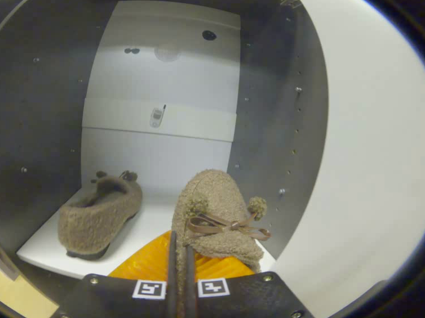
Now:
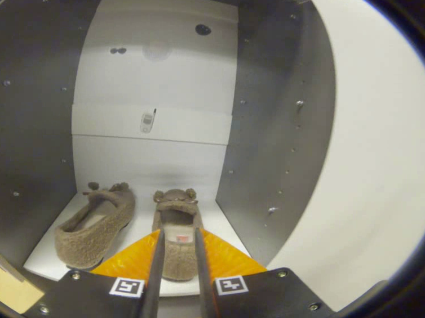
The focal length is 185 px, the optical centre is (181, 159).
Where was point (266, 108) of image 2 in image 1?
[268, 101]
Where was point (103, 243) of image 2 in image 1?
[111, 225]
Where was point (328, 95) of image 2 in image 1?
[321, 80]
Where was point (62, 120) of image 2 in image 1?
[75, 111]
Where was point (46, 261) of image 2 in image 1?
[43, 249]
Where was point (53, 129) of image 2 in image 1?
[66, 117]
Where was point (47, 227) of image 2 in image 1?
[48, 217]
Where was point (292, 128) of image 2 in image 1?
[293, 113]
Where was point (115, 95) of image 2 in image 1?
[127, 91]
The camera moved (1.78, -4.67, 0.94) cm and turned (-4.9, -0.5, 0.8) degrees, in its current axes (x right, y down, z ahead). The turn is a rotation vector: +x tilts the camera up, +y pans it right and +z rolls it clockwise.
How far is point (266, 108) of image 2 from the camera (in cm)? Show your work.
Same point in image 1: (268, 101)
Lens distortion: too large to triangulate
Depth by eye ≈ 24.6 cm
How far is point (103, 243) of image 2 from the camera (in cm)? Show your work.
Same point in image 1: (111, 225)
Lens distortion: too large to triangulate
Depth by eye ≈ 19.5 cm
